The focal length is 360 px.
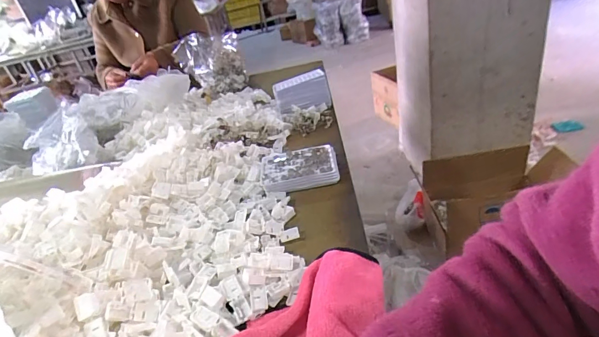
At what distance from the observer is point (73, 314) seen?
1.226 ft

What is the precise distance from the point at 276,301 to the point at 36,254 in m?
0.286

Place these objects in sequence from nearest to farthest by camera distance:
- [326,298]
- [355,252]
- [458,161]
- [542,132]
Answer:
[326,298]
[355,252]
[458,161]
[542,132]

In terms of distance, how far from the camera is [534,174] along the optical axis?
4.560 ft

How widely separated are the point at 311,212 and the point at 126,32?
1035 mm

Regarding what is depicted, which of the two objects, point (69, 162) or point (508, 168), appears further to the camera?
point (508, 168)

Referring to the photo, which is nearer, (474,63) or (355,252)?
(355,252)

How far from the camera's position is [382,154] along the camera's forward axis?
220.7 centimetres

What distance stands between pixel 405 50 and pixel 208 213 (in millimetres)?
2018

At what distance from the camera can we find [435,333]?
26.8cm

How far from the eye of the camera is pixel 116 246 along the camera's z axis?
0.449 metres

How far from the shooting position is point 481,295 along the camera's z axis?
0.949 ft

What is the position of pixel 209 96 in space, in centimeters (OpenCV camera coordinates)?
(-25.8, -20.8, 103.9)

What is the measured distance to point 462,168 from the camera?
4.507 feet

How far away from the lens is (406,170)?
1.979 m

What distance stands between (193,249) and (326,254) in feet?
0.629

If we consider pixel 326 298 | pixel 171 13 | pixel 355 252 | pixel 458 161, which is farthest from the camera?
pixel 458 161

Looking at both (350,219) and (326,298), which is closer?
(326,298)

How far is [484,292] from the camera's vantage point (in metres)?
0.290

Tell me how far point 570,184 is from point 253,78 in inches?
39.00

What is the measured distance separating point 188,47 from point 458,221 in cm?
99.1

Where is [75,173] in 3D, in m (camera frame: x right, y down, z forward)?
(-0.442, 0.010, 0.712)

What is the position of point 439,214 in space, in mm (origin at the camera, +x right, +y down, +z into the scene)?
(536, 177, 1386)
